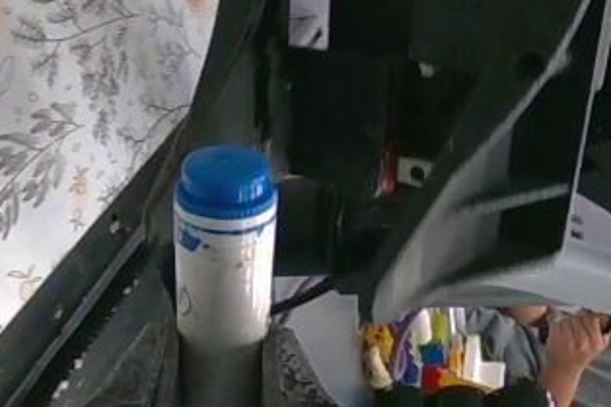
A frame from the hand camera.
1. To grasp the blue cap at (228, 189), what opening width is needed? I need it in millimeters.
About 14 millimeters
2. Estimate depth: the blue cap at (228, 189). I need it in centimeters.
About 12.2 centimeters
